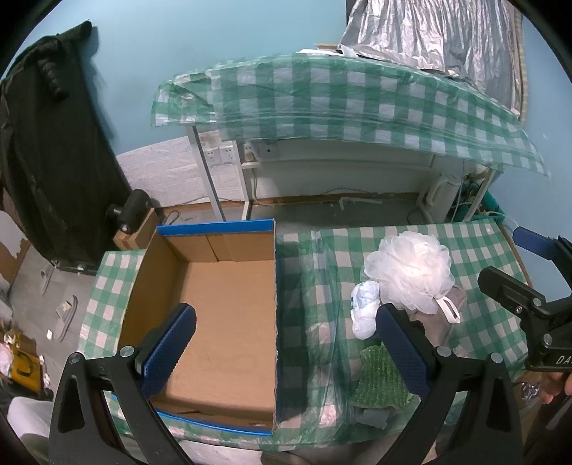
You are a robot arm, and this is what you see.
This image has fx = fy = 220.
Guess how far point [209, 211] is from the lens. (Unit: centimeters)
108
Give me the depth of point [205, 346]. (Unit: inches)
13
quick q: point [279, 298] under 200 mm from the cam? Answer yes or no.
no
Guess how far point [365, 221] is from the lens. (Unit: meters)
0.97
